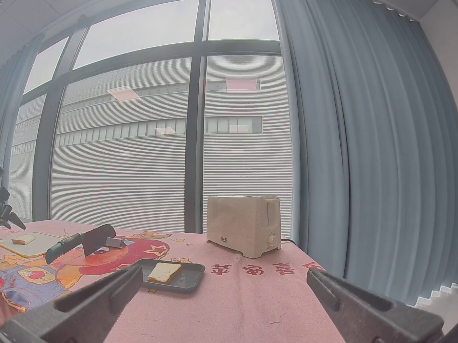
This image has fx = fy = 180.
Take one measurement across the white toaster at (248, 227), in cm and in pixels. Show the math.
Physical size ≈ 23.5 cm
Opposite edges: (206, 227), (280, 227)
Apparent size = 280 − 206 = 74 px
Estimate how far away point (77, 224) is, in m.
0.693
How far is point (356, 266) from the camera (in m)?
0.803
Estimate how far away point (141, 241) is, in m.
0.554
